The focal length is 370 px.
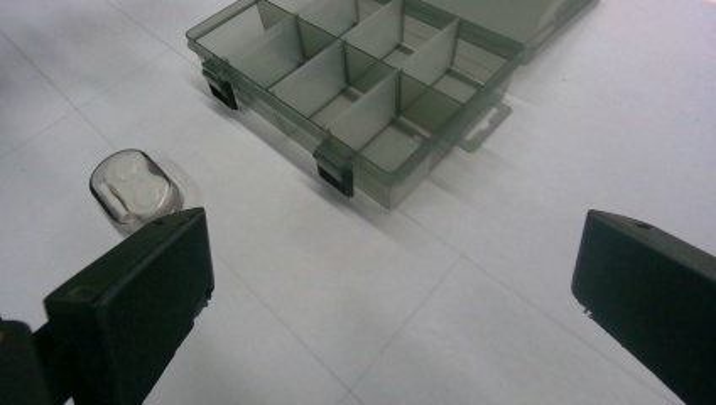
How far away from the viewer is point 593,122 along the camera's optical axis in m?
0.243

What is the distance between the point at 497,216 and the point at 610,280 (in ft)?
0.456

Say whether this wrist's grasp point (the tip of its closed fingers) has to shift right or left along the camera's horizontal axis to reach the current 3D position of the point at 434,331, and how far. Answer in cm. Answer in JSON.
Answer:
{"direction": "right", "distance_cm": 3.1}

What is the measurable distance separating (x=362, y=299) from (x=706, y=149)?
23.2 centimetres

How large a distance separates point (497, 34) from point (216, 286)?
231mm

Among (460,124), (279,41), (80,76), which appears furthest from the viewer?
(80,76)

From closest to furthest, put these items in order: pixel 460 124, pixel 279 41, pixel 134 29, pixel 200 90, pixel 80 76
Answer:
pixel 460 124
pixel 279 41
pixel 200 90
pixel 80 76
pixel 134 29

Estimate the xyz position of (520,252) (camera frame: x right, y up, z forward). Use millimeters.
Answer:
(91, -28, 204)

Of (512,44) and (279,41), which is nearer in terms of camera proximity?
(512,44)

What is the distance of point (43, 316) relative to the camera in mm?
211

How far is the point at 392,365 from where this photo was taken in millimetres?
181

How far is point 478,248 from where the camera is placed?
207mm

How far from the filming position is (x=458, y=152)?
0.240m

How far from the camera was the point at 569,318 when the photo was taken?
18.4 cm

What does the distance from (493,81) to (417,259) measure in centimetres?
11.4

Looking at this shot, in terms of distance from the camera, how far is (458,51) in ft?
0.868

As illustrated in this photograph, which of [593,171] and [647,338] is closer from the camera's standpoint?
[647,338]

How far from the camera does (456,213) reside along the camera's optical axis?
0.716 feet

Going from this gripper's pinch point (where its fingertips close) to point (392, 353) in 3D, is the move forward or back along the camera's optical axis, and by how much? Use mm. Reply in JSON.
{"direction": "forward", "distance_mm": 71}

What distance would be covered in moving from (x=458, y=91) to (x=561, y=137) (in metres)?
0.076

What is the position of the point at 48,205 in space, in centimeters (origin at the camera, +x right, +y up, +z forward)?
(-21.2, -0.2, 25.0)

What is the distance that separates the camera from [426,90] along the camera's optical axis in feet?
0.714

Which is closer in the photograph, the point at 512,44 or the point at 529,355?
the point at 529,355

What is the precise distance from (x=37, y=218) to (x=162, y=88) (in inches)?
5.10

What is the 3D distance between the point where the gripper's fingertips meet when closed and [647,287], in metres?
0.064

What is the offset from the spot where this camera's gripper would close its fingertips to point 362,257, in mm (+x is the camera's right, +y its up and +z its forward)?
(-6, -25, 98)

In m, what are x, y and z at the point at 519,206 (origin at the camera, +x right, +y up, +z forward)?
(0.096, -0.003, 0.217)
